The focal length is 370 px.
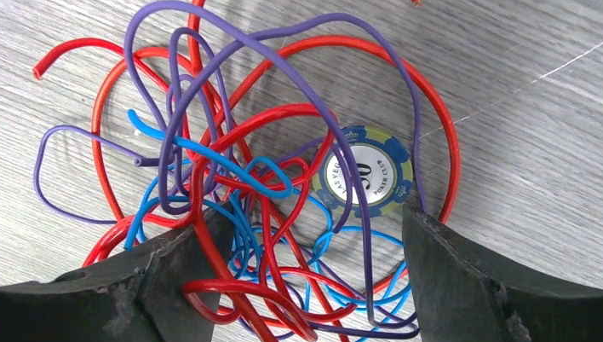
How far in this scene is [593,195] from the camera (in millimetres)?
129

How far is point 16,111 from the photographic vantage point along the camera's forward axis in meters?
0.171

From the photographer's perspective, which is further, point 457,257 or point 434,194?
point 434,194

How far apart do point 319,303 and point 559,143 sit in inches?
5.02

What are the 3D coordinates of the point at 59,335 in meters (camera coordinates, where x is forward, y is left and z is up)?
(0.056, 0.036, -0.024)

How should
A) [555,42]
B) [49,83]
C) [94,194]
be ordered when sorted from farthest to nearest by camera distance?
[94,194], [49,83], [555,42]

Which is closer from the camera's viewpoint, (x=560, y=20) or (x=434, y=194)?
(x=560, y=20)

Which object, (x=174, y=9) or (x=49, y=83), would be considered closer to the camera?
(x=174, y=9)

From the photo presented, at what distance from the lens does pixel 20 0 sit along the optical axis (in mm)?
145

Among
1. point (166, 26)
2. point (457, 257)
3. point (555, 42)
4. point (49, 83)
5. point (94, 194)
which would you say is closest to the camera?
point (457, 257)

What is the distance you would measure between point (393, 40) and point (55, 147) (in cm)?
15.8

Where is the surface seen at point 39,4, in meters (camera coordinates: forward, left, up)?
(0.144, 0.098, 0.063)

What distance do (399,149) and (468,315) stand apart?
0.224 ft

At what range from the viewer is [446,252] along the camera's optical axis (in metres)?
0.094

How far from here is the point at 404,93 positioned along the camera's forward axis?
0.128 meters

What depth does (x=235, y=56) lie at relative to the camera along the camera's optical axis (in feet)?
0.444

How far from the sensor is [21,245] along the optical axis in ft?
0.711

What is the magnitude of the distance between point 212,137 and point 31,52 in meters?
0.087

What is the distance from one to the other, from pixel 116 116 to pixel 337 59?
0.098m

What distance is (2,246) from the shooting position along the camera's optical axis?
0.221 metres

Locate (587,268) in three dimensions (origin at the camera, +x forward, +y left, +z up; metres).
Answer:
(0.143, -0.118, -0.040)

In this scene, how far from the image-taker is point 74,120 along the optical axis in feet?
0.545

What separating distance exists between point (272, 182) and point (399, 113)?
57mm
